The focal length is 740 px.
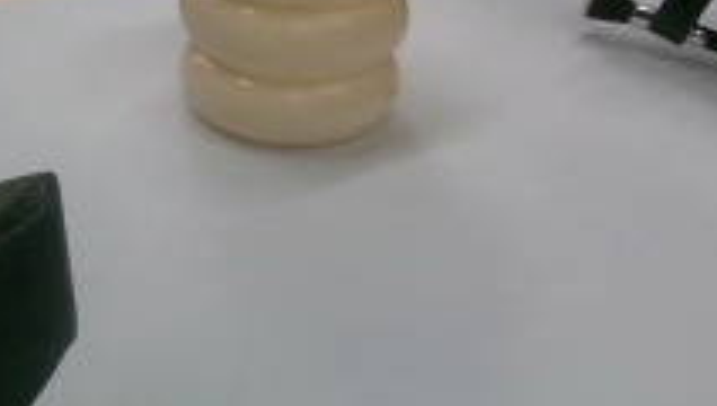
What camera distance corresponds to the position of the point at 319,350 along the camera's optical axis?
0.757 feet

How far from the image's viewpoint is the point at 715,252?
0.293 m

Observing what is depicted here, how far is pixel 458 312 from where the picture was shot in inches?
9.88

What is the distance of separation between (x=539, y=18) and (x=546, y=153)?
0.583ft

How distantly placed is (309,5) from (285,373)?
0.141 metres

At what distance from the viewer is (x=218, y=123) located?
319 millimetres

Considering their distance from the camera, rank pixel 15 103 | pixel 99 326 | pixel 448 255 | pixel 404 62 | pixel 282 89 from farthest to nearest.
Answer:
pixel 404 62 → pixel 15 103 → pixel 282 89 → pixel 448 255 → pixel 99 326

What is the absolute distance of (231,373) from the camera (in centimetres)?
22.0

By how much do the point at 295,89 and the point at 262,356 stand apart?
12.1 cm

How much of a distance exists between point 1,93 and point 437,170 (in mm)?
204

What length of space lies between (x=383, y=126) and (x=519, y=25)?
177 millimetres

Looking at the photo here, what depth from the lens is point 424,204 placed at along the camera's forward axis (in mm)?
300

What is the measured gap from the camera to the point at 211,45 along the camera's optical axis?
299 millimetres

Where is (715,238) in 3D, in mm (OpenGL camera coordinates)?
(146, -14, -302)

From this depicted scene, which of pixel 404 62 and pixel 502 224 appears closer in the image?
pixel 502 224

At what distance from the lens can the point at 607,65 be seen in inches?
17.11

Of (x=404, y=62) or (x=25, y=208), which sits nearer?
(x=25, y=208)

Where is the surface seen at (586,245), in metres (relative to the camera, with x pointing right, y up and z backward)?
(0.089, -0.016, -0.289)

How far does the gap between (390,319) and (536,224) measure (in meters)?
0.085

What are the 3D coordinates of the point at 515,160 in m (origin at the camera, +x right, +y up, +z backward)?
(0.072, 0.020, -0.335)

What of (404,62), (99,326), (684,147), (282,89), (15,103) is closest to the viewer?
(99,326)

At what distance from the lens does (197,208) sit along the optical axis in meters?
0.283

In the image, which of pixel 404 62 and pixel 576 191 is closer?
pixel 576 191
